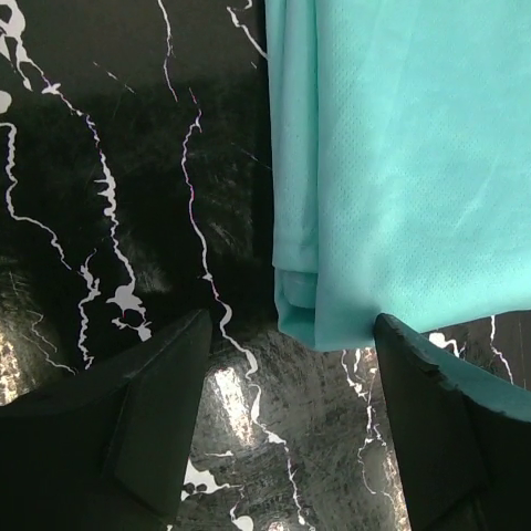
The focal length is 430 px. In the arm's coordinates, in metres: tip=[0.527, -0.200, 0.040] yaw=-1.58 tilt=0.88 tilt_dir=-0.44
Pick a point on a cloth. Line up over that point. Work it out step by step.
Cloth: at (462, 143)
Where the gripper would land: (287, 323)
Error right in the picture ≈ 0.060 m
Error up in the picture ≈ 0.066 m
Picture right, in the arm's axes = (cos(yaw), sin(yaw)) = (cos(-1.58), sin(-1.58)) = (-0.009, -1.000)
Picture up, in the arm's axes = (-sin(yaw), cos(yaw)) = (1.000, -0.009)
Move = error right * picture right + error up * picture up = 0.060 * (-0.009, -1.000) + 0.066 * (1.000, -0.009) = (0.065, -0.061) m
New position = tip + move = (0.527, -0.200) + (0.065, -0.061) = (0.592, -0.261) m
Length of the move = sqrt(0.065^2 + (-0.061)^2) = 0.089 m
Lined up before the move (within 0.02 m)? 0.089 >= 0.02, so no
